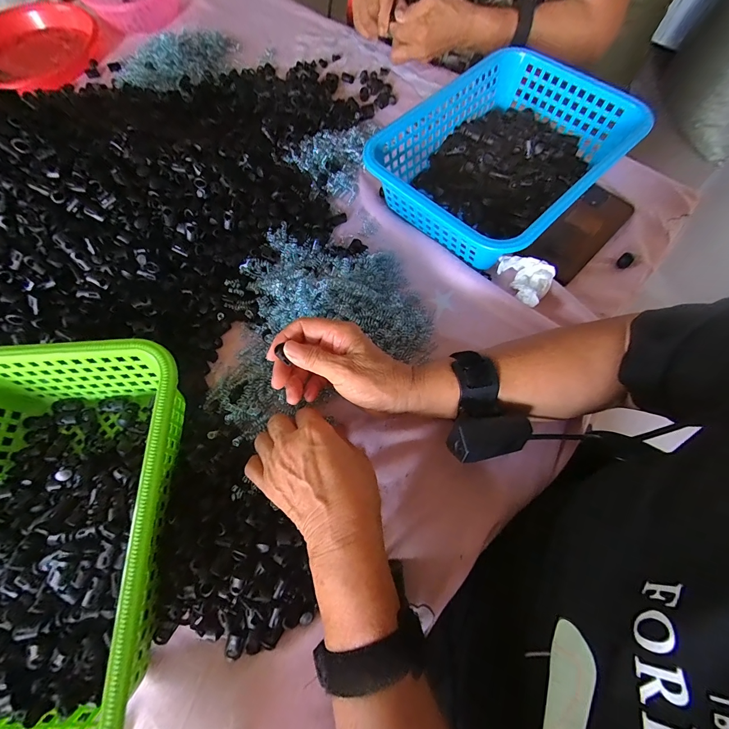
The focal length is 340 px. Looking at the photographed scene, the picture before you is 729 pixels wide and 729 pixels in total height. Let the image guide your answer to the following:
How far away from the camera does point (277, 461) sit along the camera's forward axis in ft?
0.892

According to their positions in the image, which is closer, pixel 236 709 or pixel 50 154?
pixel 236 709

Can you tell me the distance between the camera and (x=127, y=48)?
634 millimetres

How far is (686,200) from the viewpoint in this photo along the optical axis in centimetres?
44.8

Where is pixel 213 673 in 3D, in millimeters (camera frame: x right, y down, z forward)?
(-122, 250, 276)

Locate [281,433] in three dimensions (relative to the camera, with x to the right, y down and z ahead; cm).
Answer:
(-7.0, 5.9, 28.8)

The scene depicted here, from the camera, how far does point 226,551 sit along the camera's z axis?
28.2 cm

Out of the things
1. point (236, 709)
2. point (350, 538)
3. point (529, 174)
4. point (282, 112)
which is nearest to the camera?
point (350, 538)

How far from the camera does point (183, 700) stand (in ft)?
0.886

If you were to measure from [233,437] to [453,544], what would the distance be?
227 mm

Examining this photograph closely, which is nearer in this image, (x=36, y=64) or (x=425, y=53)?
(x=425, y=53)

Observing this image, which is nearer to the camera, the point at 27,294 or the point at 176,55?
the point at 27,294

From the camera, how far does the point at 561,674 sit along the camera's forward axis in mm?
198

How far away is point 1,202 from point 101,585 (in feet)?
1.137

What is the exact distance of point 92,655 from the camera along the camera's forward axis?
25.3cm

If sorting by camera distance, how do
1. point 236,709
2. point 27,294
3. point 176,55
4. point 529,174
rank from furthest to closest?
point 176,55, point 529,174, point 27,294, point 236,709

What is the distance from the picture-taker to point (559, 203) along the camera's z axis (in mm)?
353

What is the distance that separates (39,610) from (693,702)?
401 mm

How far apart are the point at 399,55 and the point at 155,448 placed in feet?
2.216

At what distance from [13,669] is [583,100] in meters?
0.800

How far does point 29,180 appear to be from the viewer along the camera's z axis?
31.9 cm

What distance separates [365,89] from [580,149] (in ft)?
1.112

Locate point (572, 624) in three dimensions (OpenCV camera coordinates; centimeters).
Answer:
(12.6, 15.8, 20.7)
